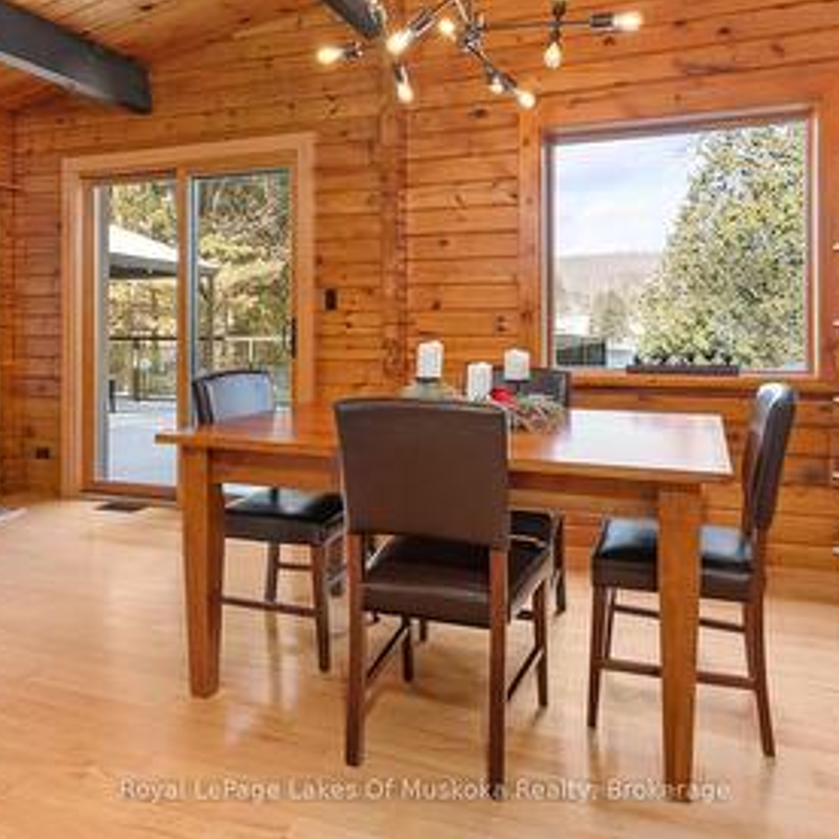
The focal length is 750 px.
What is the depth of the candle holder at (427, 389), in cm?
241.6
